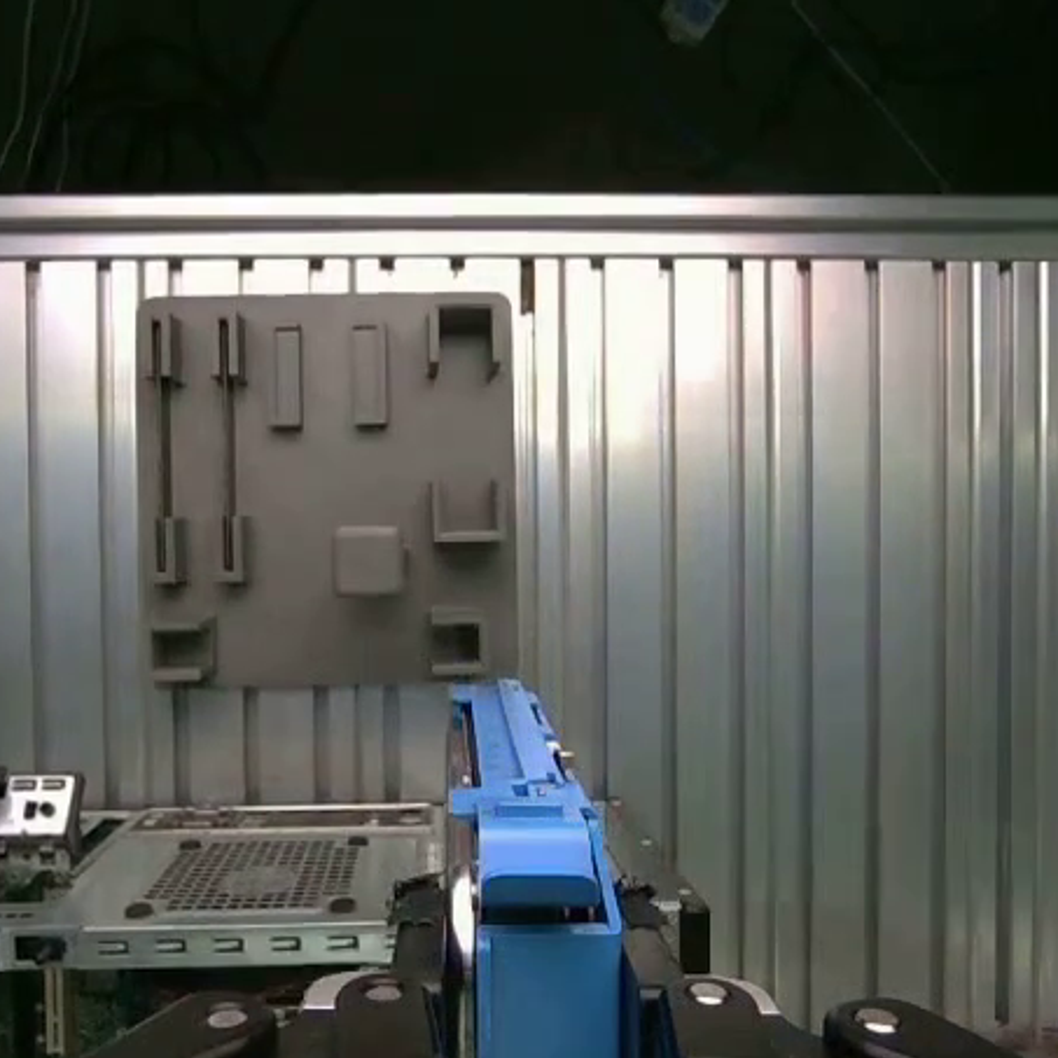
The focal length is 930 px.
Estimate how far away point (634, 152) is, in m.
1.347
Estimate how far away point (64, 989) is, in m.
0.495
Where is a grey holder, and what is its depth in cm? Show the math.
Location: (325, 437)
Edge pixels: (324, 298), (328, 683)
Apparent size = sqrt((328 - 324)^2 + (683 - 298)^2) = 385 px
Physical size: about 21.5 cm
Distance from the camera = focal length * physical size / apparent size = 930 * 21.5 / 385 = 51.9 cm
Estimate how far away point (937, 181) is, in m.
1.366
